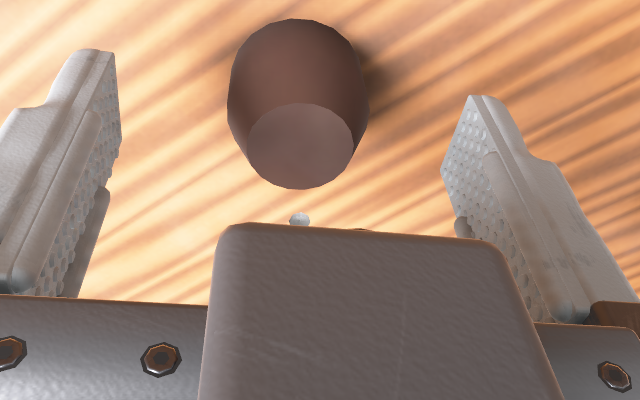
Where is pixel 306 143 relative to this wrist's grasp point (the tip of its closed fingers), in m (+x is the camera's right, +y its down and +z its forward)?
(0.003, 0.007, 0.006)

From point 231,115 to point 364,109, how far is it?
0.136 feet

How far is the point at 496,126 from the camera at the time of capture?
0.468 feet

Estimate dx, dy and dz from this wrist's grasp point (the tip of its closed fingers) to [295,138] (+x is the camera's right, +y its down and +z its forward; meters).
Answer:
(0.000, 0.006, 0.005)

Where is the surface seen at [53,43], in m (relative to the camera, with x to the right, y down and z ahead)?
(-0.087, -0.051, 0.179)

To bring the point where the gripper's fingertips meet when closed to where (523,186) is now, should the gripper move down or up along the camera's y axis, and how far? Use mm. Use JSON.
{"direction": "down", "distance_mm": 21}

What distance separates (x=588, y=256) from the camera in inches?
4.28

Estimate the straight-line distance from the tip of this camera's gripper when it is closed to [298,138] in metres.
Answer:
0.008

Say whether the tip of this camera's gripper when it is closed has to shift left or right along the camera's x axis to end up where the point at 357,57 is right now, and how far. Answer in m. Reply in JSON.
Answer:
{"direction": "right", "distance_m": 0.020}

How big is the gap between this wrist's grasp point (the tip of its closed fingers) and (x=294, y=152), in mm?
13

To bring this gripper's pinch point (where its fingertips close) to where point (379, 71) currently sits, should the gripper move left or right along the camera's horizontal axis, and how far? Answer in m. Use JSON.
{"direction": "right", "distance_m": 0.028}

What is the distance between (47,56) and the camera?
0.18 m

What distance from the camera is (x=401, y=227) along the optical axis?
0.24 m

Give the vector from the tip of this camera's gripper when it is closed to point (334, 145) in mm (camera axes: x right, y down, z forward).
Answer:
(12, 7, 7)

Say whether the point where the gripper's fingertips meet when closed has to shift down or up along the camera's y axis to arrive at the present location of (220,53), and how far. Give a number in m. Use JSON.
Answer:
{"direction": "up", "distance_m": 0.026}

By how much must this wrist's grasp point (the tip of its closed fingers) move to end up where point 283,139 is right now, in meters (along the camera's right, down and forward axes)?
(-0.003, 0.006, 0.005)

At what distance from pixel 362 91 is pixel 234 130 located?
0.04m

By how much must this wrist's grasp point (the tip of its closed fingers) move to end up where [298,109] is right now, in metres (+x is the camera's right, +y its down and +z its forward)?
(0.001, -0.002, -0.002)

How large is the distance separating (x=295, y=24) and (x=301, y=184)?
5.1 centimetres

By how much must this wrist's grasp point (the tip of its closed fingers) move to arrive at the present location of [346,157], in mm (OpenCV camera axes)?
(15, 11, 11)
